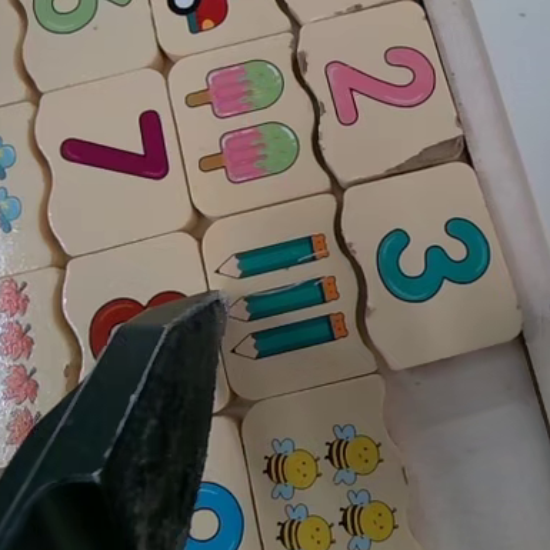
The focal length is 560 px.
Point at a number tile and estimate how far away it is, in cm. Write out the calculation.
Pixel: (372, 69)
Edge pixels: (321, 107), (444, 75)
Apparent size = sqrt((444 - 321)^2 + (107 - 75)^2) = 127 px
Actual size ≈ 2.5 cm
Depth = focal length * actual size / apparent size = 560 * 2.5 / 127 = 11.0 cm
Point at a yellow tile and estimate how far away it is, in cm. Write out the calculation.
Pixel: (242, 106)
Edge pixels: (182, 142), (311, 111)
Apparent size = sqrt((311 - 182)^2 + (142 - 111)^2) = 133 px
Actual size ≈ 2.6 cm
Depth = focal length * actual size / apparent size = 560 * 2.6 / 133 = 10.9 cm
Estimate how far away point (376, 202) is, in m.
0.107
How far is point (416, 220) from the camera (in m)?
0.106
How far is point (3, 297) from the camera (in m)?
0.108
